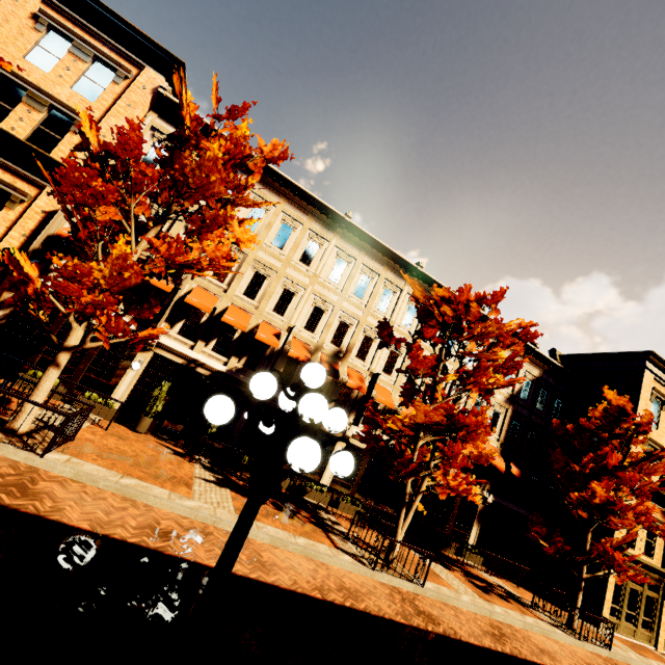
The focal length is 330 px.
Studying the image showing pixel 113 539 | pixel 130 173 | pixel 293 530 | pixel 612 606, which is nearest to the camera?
pixel 113 539

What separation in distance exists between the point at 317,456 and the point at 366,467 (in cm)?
1631

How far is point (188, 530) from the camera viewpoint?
761 centimetres

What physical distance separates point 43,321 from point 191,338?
6488 mm

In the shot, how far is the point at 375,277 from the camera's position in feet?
61.6

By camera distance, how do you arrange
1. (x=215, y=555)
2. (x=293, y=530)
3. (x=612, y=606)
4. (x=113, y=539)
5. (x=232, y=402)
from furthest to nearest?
1. (x=612, y=606)
2. (x=293, y=530)
3. (x=215, y=555)
4. (x=113, y=539)
5. (x=232, y=402)

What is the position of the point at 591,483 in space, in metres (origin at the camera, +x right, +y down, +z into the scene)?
(10.64, 6.21, 13.65)

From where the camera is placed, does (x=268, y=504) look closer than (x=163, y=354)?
Yes

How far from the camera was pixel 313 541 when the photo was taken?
10.1 meters

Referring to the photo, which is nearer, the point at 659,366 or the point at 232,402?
the point at 232,402

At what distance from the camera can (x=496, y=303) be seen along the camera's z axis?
42.2 feet

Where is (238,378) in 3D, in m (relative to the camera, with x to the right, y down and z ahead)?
(-4.28, 2.11, 15.14)

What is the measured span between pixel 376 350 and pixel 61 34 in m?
19.8

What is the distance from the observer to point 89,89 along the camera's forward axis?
46.6ft

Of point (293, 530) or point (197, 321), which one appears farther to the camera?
point (197, 321)

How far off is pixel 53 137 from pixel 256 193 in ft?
26.9

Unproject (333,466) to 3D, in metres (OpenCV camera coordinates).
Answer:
(0.00, 1.25, 3.11)

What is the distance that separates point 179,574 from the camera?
5.91 metres

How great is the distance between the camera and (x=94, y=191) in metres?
7.18

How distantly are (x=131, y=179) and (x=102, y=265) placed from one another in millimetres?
2388

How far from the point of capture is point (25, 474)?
6.79 m

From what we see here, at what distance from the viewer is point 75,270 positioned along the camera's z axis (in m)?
7.95

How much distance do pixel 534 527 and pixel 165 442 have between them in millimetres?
16947
